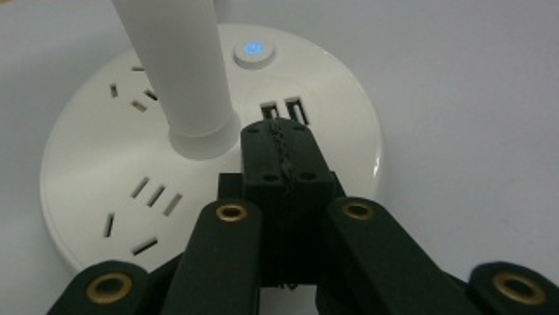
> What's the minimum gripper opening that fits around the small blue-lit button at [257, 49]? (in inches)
0.6 in
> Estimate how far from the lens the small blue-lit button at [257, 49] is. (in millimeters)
144 mm
